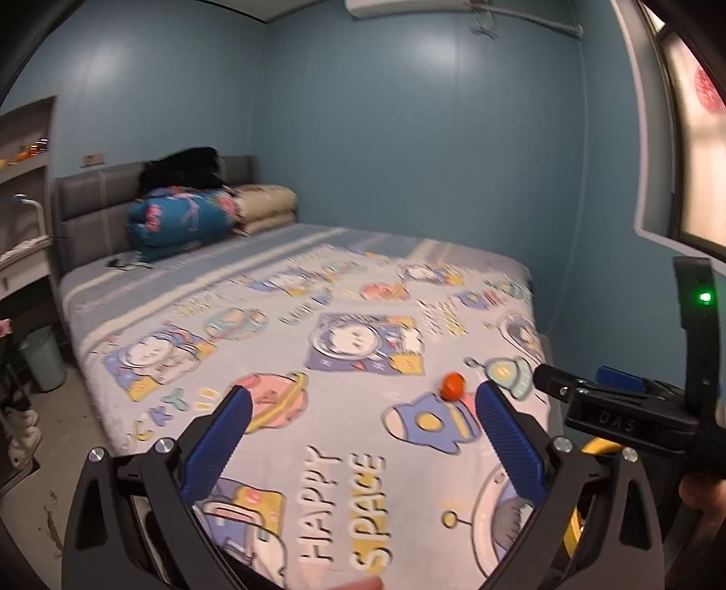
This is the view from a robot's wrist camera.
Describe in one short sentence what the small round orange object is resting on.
The small round orange object is resting on the bed.
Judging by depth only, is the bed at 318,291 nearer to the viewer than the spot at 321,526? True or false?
False
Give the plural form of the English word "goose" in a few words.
The plural is "geese".
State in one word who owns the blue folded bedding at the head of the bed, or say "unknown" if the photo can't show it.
Unknown
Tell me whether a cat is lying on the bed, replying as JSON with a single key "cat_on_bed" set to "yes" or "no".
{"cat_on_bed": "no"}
